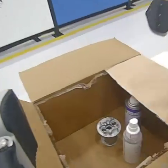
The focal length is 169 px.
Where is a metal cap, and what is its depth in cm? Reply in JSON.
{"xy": [108, 129], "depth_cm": 41.7}
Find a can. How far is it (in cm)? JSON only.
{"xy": [132, 107], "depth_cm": 39.2}
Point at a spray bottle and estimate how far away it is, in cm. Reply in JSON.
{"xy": [132, 141], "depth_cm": 33.8}
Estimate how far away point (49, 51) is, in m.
2.074
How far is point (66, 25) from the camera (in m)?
2.486
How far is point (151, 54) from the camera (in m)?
1.836
